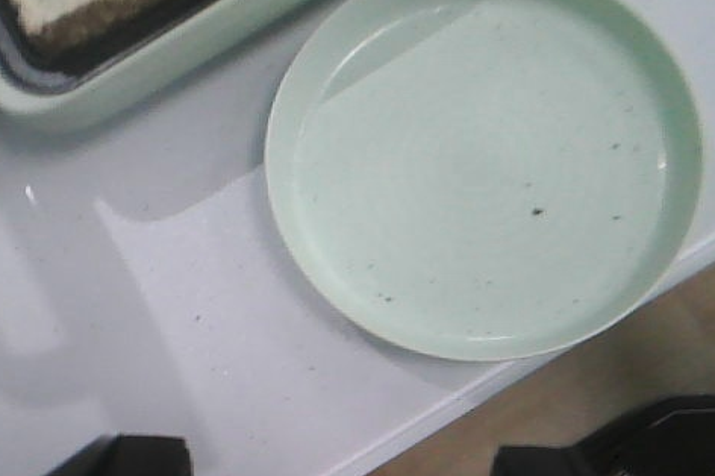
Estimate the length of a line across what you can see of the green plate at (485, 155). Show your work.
Real size ≈ 18.2 cm
Edge pixels: (267, 176), (700, 176)
Size in pixels = 700 - 267 = 433 px
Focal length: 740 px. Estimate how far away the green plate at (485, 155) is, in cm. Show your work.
Distance = focal length × real size / size in pixels = 740 × 18.2 / 433 = 31.1 cm
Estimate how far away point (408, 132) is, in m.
0.341
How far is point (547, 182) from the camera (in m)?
0.329
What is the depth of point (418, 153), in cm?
33.9
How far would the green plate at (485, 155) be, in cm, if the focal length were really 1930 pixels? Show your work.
Distance = focal length × real size / size in pixels = 1930 × 18.2 / 433 = 81.1 cm
